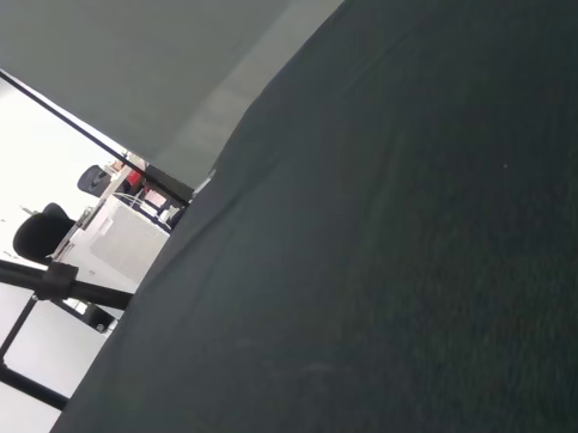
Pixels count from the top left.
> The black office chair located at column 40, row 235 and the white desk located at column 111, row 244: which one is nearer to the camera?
white desk
